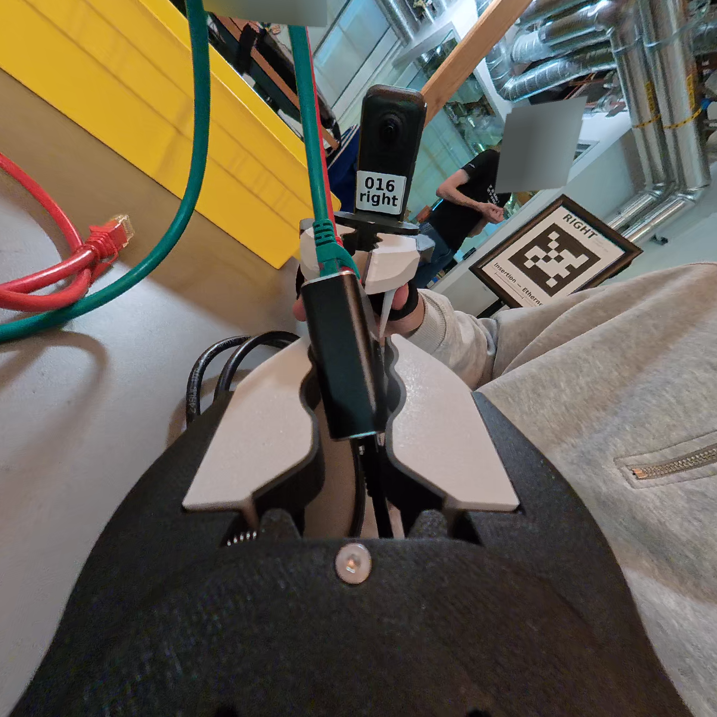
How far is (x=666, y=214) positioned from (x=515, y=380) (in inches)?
124.47

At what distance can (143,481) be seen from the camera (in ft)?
0.220

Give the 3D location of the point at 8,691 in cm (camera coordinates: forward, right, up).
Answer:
(7.2, -8.3, -7.9)

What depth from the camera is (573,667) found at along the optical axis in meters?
0.040

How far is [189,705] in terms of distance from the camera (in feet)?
0.122

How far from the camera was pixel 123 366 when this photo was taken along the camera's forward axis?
0.143 metres

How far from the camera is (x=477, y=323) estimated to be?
1.353 ft

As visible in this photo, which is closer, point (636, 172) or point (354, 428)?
point (354, 428)

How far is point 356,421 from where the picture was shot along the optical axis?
0.343 ft

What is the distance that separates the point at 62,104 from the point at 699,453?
52.9cm

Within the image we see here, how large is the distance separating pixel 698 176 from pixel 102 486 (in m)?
3.524

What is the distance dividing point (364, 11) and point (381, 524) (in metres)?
7.161

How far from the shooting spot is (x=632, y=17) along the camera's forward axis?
1738 millimetres

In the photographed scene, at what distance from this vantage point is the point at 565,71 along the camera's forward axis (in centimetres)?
260.4

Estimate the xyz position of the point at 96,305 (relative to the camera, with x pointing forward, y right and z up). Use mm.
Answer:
(139, -121, 24)

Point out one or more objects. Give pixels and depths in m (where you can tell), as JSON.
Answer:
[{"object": "red plug", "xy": [112, 229], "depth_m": 0.167}, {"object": "black switch", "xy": [341, 360], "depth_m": 0.105}, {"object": "yellow bin", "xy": [155, 108], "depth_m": 0.235}, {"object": "black cable", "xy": [231, 368]}, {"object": "framed marker sign", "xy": [555, 256], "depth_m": 0.784}]

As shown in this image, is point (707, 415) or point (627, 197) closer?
point (707, 415)

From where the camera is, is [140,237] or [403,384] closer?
[403,384]
